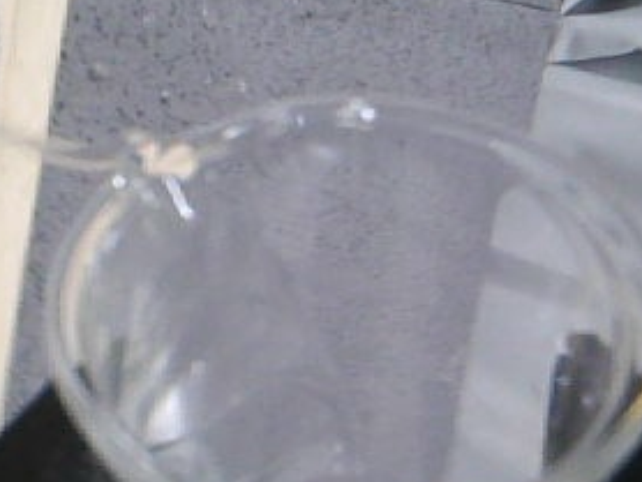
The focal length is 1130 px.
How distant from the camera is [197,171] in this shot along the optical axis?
4.09 inches

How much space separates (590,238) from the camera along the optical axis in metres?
0.27

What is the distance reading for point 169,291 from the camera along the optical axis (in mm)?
97

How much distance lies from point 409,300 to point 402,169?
0.03 meters

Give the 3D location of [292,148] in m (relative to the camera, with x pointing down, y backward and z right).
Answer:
(-0.010, -0.126, -0.003)

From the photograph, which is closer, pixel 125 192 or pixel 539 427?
pixel 125 192

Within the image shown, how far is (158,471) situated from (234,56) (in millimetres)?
299

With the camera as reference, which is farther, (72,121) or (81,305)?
(72,121)

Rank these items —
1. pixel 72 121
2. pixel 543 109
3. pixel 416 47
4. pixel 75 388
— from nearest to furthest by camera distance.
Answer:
pixel 75 388 → pixel 72 121 → pixel 416 47 → pixel 543 109

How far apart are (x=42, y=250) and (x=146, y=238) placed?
27.1 centimetres

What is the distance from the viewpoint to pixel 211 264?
0.344ft

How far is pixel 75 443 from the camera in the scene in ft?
0.31

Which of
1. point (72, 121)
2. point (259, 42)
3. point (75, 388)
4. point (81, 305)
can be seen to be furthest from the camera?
point (259, 42)

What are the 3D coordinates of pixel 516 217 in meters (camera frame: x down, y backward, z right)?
(-0.003, -0.150, 0.026)

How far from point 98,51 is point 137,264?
0.873ft

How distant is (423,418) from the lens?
12.2cm

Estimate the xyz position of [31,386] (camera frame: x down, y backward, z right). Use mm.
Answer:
(45, -368, -91)

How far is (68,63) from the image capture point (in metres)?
0.34

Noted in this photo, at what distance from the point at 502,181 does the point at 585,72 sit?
1.401 feet

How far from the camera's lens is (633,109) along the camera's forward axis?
0.54 metres

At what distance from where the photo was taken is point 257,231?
0.12 m

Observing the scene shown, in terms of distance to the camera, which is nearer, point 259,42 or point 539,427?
point 539,427
